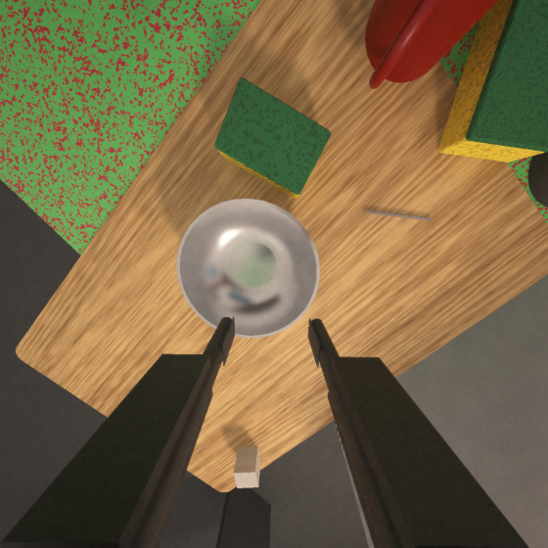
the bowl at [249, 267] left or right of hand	left
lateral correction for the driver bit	right
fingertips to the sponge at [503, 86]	10in
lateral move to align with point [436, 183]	7in right
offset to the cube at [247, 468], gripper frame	1in left, then 11in down, then 4in forward
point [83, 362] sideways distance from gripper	11in left
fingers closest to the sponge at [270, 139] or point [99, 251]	the sponge at [270, 139]
